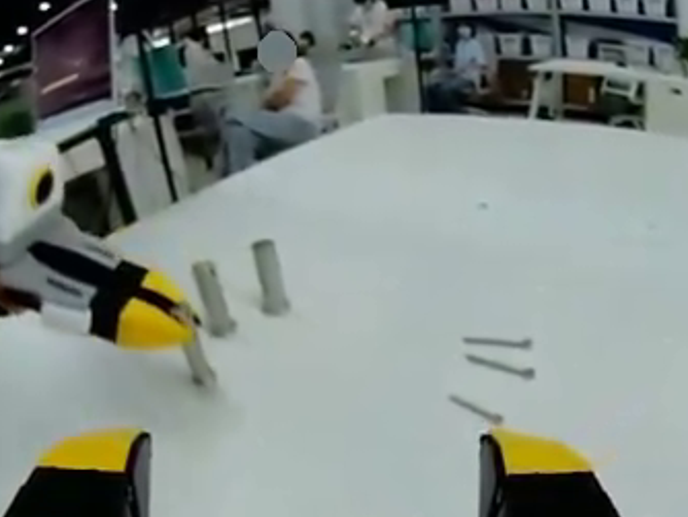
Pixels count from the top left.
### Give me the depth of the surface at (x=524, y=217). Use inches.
about 19.4 in

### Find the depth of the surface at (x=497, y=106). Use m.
about 4.463 m

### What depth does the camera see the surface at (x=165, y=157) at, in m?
about 1.935 m

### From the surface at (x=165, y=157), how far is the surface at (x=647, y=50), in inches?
about 190.1 in

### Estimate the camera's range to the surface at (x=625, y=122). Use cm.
about 363.9 cm

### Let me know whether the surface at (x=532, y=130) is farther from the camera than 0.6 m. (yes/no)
yes

